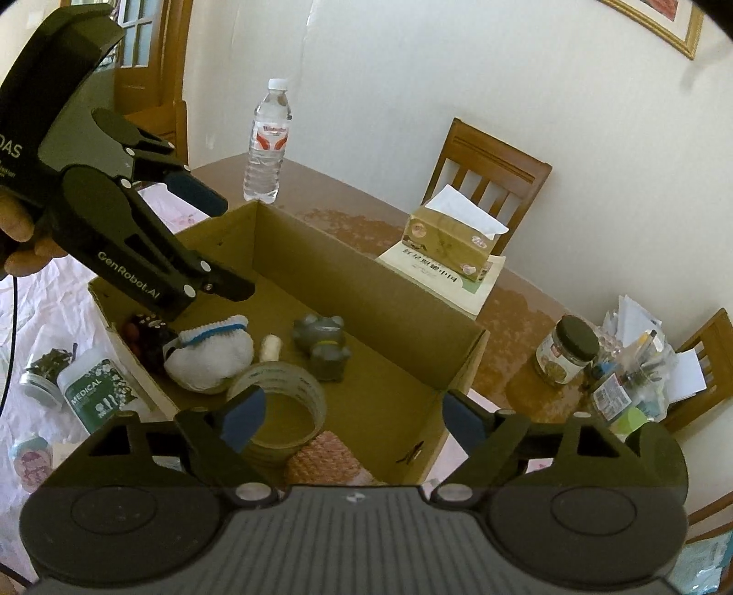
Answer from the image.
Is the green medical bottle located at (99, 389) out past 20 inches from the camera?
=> no
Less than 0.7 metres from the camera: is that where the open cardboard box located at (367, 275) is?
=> yes
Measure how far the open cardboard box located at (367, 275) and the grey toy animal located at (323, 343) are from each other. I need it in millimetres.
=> 78 millimetres
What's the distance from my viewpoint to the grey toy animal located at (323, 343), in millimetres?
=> 323 millimetres
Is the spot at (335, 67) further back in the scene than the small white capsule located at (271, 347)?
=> yes
